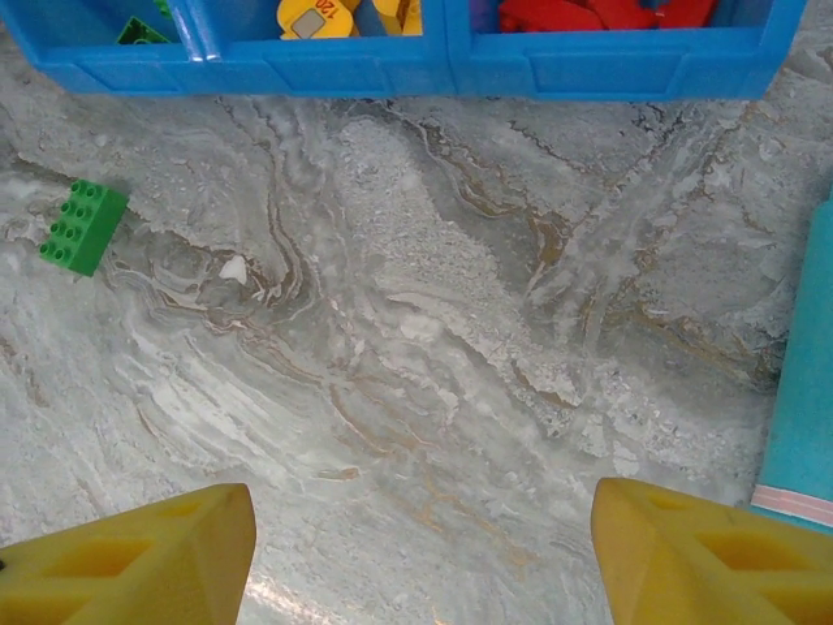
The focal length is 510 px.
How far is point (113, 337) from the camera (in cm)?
34.5
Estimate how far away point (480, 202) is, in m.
0.298
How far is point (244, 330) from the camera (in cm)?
31.9
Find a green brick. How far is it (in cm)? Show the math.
Position in the image: (76, 244)
Edge pixels: (64, 266), (103, 186)
Apparent span = √((103 − 64)² + (266 − 186)²) = 89 px
Real span ≈ 6.1 cm
Depth = focal length × real span ÷ apparent span = 510 × 6.1 ÷ 89 = 35.0 cm
